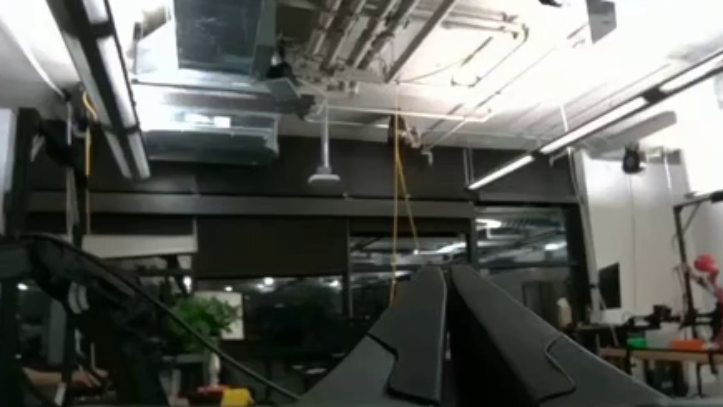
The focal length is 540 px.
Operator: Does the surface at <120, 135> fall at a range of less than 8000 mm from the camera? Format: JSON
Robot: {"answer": true}
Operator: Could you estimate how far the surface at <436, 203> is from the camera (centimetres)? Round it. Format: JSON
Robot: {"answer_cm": 541}
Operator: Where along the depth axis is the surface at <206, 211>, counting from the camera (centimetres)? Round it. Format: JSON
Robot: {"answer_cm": 489}
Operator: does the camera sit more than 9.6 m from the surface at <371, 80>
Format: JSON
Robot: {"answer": false}
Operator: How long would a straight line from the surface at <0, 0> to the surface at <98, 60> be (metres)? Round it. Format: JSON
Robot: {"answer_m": 0.78}
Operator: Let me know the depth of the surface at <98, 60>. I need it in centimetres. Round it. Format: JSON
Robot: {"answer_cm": 314}
